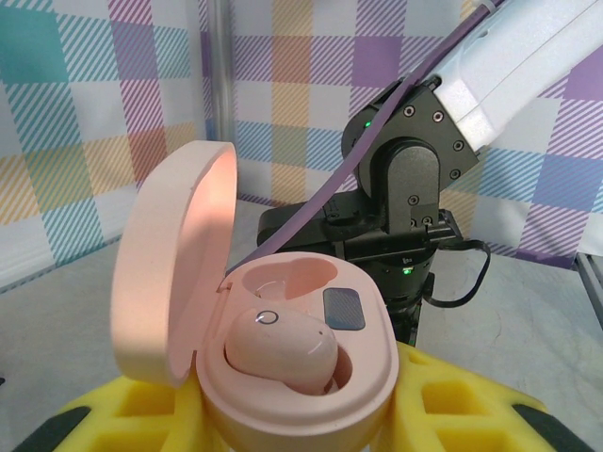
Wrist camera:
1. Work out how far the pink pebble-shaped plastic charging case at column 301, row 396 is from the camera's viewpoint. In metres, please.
0.060m.
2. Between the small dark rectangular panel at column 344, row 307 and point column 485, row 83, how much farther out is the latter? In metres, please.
0.124m.
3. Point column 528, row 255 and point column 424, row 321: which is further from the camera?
Point column 528, row 255.
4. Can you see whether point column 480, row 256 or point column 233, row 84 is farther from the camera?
Point column 233, row 84.
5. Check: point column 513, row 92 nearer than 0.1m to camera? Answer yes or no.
No.
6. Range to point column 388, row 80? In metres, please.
0.685m.
